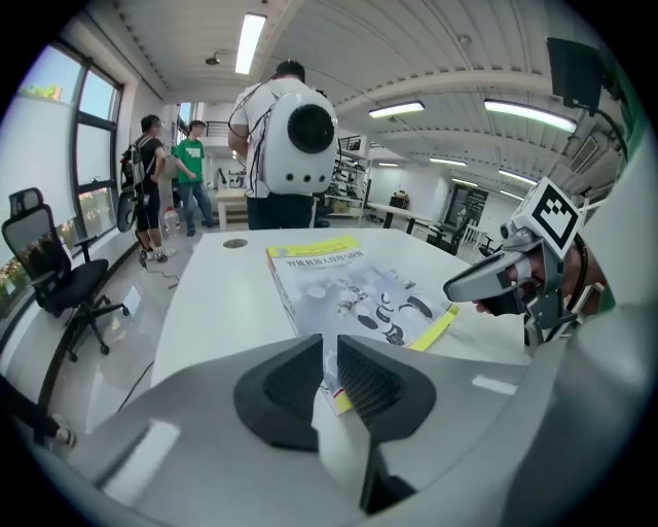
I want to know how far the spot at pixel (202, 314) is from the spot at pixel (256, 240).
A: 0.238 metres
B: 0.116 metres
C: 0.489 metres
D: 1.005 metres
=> A
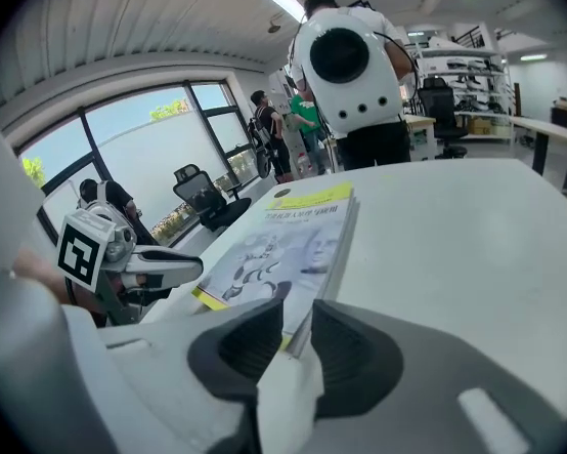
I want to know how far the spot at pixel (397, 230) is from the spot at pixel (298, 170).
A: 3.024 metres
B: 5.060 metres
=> A
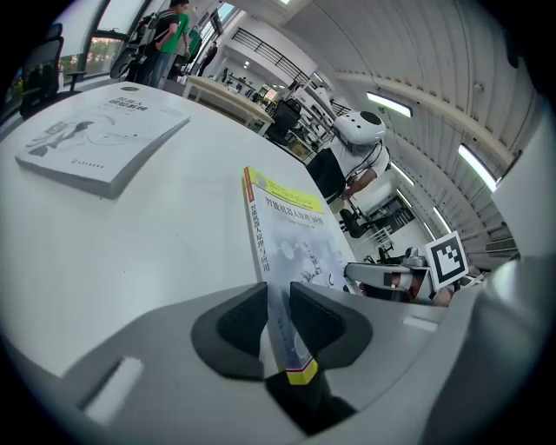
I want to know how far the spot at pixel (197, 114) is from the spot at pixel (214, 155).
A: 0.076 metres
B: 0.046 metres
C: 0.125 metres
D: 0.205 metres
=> D
